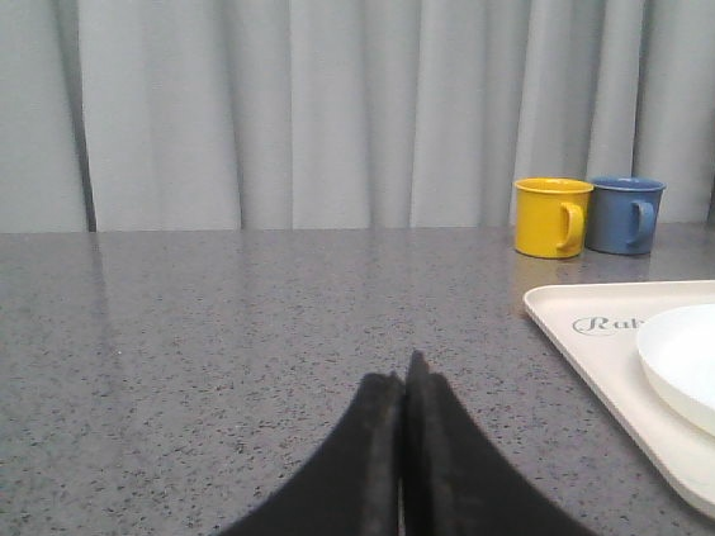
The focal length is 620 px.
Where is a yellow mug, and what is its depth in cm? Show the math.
Pixel: (550, 203)
Edges: (516, 217), (586, 217)
Size in the image = 586 − 516 = 70 px
Physical size ≈ 7.1 cm
Depth = focal length × physical size / size in the image = 620 × 7.1 / 70 = 62.9 cm
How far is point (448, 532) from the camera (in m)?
0.071
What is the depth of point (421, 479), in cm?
8.9
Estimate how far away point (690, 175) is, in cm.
75.1
